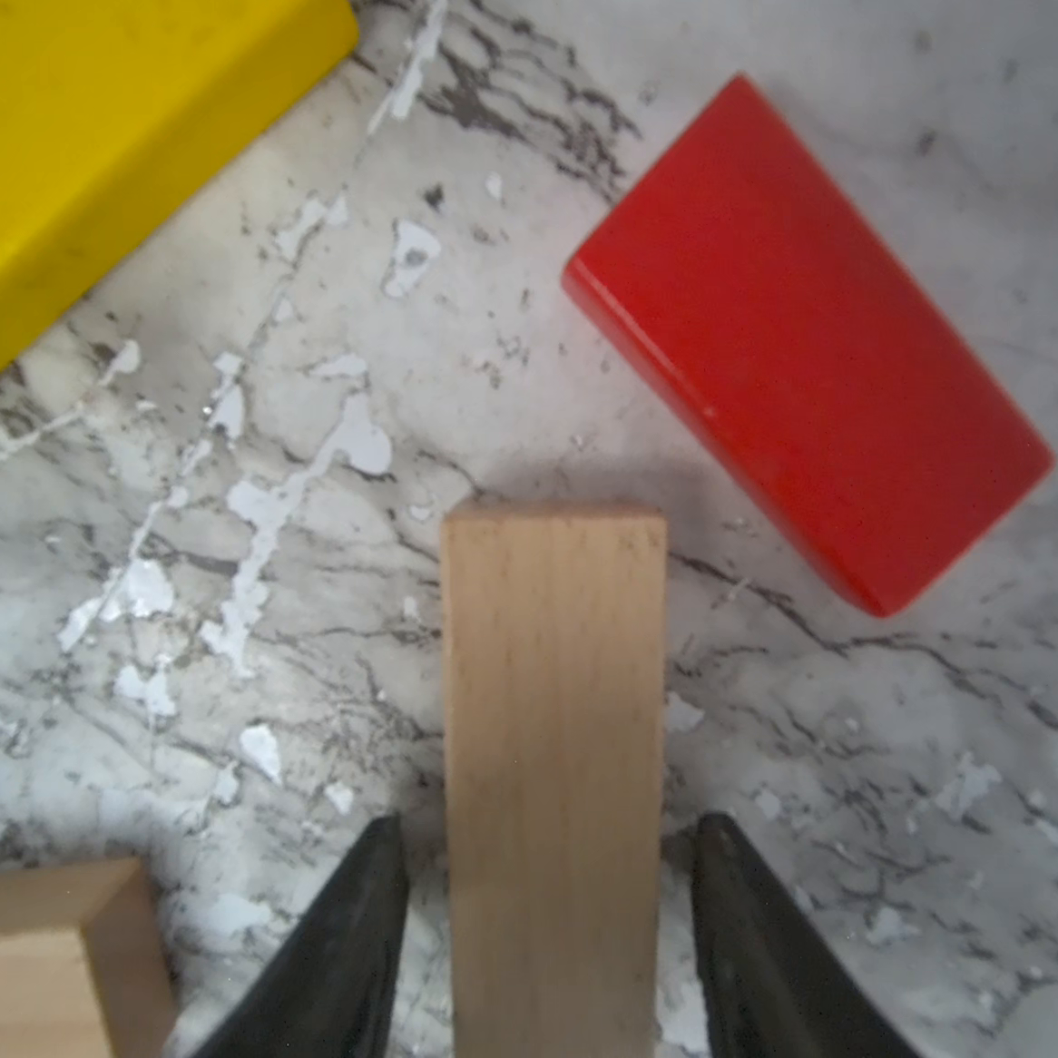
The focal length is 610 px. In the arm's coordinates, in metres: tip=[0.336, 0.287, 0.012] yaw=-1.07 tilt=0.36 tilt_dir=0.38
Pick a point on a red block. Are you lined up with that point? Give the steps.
Red block: pixel (739, 280)
Spot straight below the gripper: (537, 857)
Error right in the image ≈ 0.022 m
Error up in the image ≈ 0.078 m
Image right, in the arm's axes = (cos(yaw), sin(yaw)) = (cos(-1.07), sin(-1.07)) = (0.480, -0.877)
Image up, in the arm's axes = (-sin(yaw), cos(yaw)) = (0.877, 0.480)
Move = error right × image right + error up × image up = 0.022 × (0.480, -0.877) + 0.078 × (0.877, 0.480) = (0.079, 0.018) m
New position = tip + move = (0.336, 0.287) + (0.079, 0.018) = (0.415, 0.305) m
Distance to move = √(0.079² + 0.018²) = 0.081 m
Lined up (within 0.02 m)? 0.081 ≥ 0.02, so no
